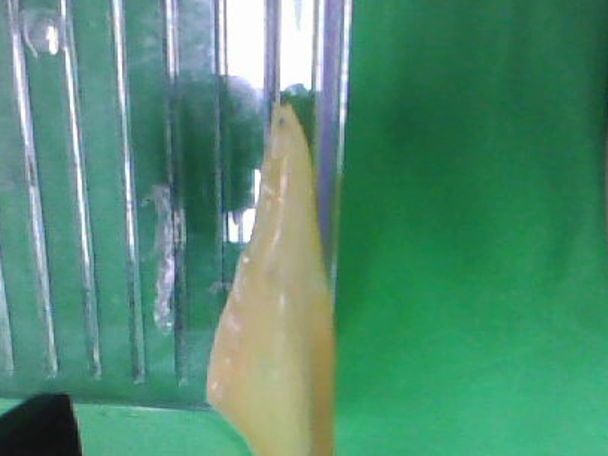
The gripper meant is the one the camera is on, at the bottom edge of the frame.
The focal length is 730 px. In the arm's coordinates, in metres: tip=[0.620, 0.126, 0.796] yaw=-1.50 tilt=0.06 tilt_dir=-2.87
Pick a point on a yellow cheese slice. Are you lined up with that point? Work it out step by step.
Yellow cheese slice: pixel (285, 368)
Spot straight below the gripper: (366, 271)
Error right in the picture ≈ -0.018 m
Error up in the picture ≈ -0.008 m
Picture right, in the arm's axes = (cos(yaw), sin(yaw)) = (cos(-1.50), sin(-1.50)) = (0.071, -0.997)
Picture up, in the arm's axes = (-sin(yaw), cos(yaw)) = (0.997, 0.071)
Move = error right × picture right + error up × picture up = -0.018 × (0.071, -0.997) + (-0.008) × (0.997, 0.071) = (-0.009, 0.017) m
Goal = tip + move = (0.620, 0.126) + (-0.009, 0.017) = (0.611, 0.143) m
Distance to move = √((-0.009)² + 0.017²) = 0.019 m
Lined up (within 0.02 m)? 0.019 < 0.02, so yes
